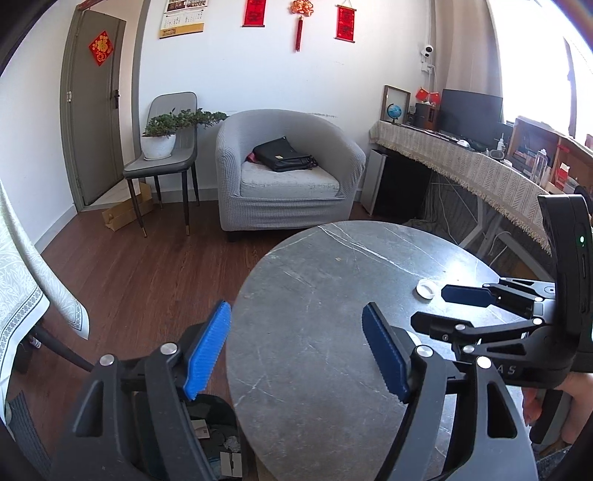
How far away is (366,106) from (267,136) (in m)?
0.784

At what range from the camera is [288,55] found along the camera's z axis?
1.113 meters

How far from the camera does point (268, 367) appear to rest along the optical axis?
182 millimetres

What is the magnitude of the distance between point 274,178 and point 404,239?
769 millimetres

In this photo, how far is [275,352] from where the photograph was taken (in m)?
0.196

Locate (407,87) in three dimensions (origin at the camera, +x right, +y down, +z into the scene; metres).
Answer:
(0.891, -1.241, 1.310)

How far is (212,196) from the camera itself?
159.6 cm

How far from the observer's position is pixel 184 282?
93.3 centimetres

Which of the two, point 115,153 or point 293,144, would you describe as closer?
point 293,144

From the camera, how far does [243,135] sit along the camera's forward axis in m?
1.177

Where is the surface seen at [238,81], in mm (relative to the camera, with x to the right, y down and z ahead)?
(-361, -1064, 1172)

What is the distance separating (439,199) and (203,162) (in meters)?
1.760

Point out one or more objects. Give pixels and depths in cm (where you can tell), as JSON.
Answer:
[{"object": "dark trash bin", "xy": [219, 429], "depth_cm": 45.8}, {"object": "grey armchair", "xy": [289, 178], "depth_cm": 105.0}, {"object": "grey chair", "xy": [163, 163], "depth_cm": 100.3}, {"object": "cloth-covered desk", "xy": [463, 163], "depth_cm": 79.5}, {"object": "patterned tablecloth", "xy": [33, 289]}]

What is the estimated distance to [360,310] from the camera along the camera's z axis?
24.7 cm

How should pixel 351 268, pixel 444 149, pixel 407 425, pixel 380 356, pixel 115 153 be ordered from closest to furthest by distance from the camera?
pixel 407 425 < pixel 380 356 < pixel 351 268 < pixel 444 149 < pixel 115 153

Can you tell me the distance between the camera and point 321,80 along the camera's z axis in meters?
1.253

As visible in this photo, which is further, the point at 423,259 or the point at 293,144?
the point at 293,144

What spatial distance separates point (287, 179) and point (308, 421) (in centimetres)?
100.4
